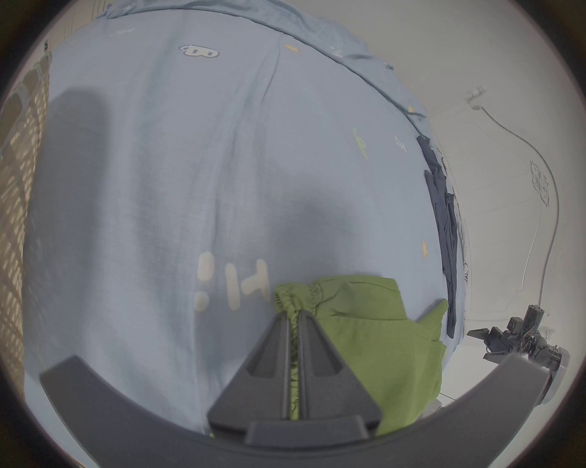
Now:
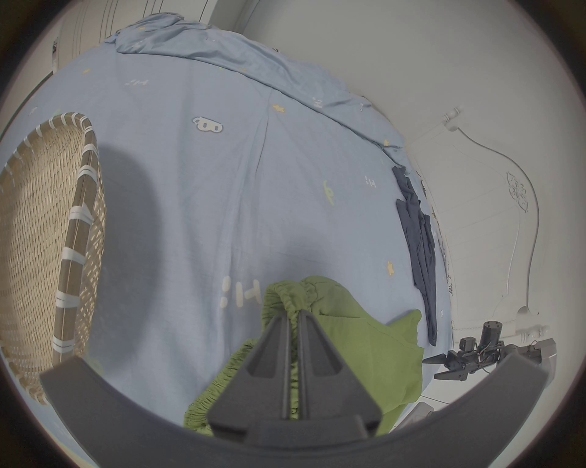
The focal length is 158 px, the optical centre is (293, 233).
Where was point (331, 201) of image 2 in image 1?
[364, 154]
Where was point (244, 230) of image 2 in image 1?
[241, 173]
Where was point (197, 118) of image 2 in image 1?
[186, 46]
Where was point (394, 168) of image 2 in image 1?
[418, 138]
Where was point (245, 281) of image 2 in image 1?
[241, 262]
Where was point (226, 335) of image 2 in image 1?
[208, 357]
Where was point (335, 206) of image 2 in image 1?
[370, 160]
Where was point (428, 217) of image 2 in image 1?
[452, 196]
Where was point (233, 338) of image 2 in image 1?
[220, 361]
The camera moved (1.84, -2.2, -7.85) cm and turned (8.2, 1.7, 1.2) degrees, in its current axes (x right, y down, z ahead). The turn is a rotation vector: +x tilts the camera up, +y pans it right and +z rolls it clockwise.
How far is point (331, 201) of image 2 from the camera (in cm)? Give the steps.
Match in image 1: (364, 154)
Lens distortion: too large to triangulate
Depth ≈ 28.3 cm
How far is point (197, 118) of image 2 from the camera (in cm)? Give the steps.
Match in image 1: (186, 46)
Lens distortion: too large to triangulate
Depth ≈ 19.5 cm
